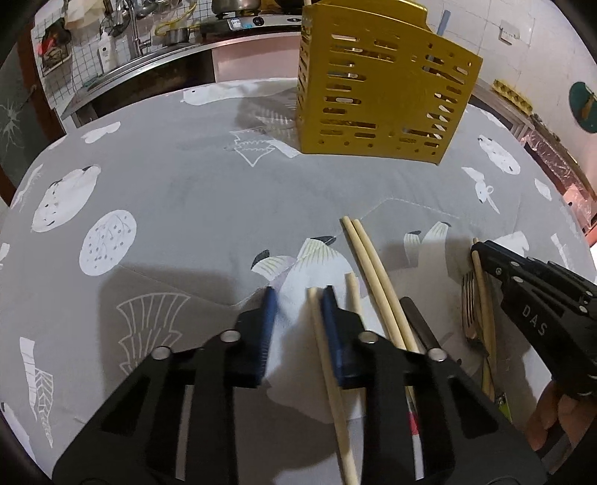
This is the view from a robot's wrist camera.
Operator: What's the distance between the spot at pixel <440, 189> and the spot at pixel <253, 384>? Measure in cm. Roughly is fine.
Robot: 21cm
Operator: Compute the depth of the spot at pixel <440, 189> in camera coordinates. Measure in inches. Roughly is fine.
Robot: 7in
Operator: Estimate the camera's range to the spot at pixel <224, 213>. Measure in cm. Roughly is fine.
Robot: 15cm
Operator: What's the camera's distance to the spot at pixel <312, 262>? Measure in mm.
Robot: 136mm
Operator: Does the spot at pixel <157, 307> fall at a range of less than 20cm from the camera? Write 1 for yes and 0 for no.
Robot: 1
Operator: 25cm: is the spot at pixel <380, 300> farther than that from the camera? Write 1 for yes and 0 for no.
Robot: 0
